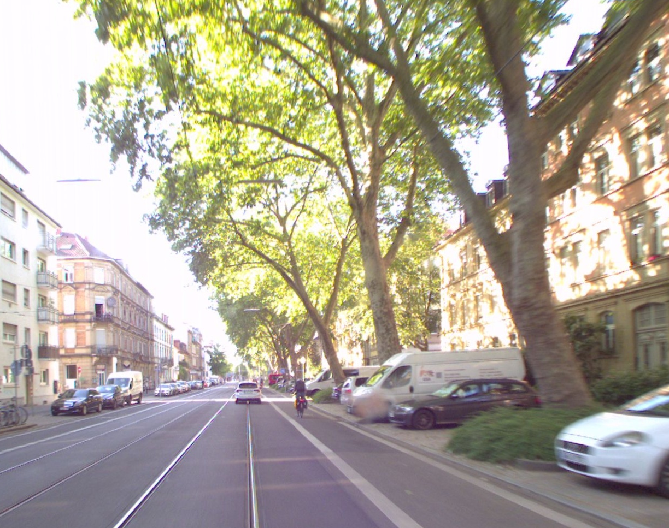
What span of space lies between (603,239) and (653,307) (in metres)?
4.45

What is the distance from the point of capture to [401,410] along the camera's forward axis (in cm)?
1602

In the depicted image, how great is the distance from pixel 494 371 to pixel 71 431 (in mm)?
14948

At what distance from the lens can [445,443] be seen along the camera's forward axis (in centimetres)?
1171

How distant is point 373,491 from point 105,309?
54.9 meters

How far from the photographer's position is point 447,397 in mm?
16047

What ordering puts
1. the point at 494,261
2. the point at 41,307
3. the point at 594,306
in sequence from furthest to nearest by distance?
1. the point at 41,307
2. the point at 594,306
3. the point at 494,261

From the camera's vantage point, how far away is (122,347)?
6130 centimetres

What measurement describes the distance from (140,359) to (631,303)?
60400mm

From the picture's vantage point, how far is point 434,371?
18819mm

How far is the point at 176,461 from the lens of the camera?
9.22m

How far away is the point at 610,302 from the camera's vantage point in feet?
86.2

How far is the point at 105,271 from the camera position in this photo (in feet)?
185

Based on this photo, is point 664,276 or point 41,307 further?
point 41,307

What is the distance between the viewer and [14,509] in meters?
5.51

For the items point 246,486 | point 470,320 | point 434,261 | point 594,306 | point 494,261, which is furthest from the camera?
point 434,261

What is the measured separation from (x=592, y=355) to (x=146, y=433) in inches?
808

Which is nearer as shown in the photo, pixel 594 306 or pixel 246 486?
pixel 246 486

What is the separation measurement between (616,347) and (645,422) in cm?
2032

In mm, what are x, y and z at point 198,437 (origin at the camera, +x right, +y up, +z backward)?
(-3675, -4575, -13398)

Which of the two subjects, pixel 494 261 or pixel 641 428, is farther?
pixel 494 261

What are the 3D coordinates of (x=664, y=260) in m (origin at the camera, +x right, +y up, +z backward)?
(12.43, -0.20, -23.58)

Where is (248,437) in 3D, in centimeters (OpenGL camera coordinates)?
(-226, -447, -1326)
